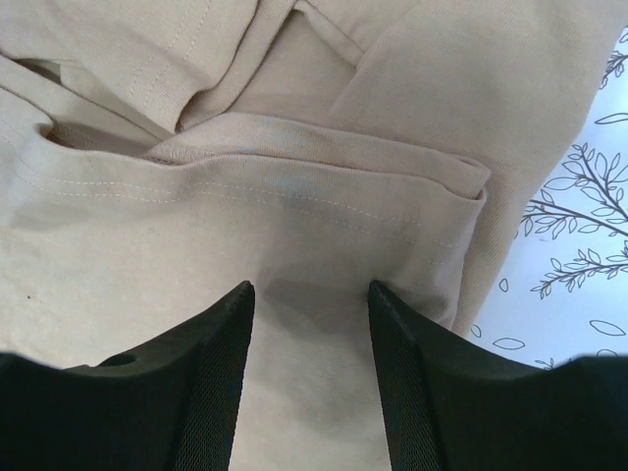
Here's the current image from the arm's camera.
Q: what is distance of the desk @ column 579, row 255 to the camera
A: Around 5.0 in
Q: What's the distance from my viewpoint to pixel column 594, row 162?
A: Around 4.7 in
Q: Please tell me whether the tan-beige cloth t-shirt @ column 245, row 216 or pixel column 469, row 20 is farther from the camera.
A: The tan-beige cloth t-shirt @ column 245, row 216
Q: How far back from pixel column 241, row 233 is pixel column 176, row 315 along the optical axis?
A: Around 1.2 in
